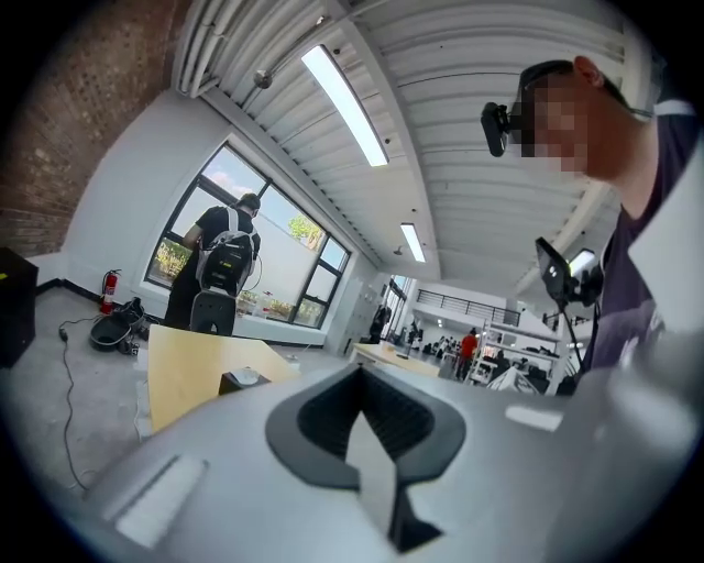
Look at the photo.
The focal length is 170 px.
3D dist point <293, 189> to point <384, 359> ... 282 centimeters.
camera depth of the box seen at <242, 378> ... 37 centimeters.
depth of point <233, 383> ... 35 centimeters.
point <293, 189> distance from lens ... 245 centimeters.
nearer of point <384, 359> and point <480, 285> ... Point <384, 359>.
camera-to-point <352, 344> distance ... 402 centimeters.
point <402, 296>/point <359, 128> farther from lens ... Point <402, 296>.
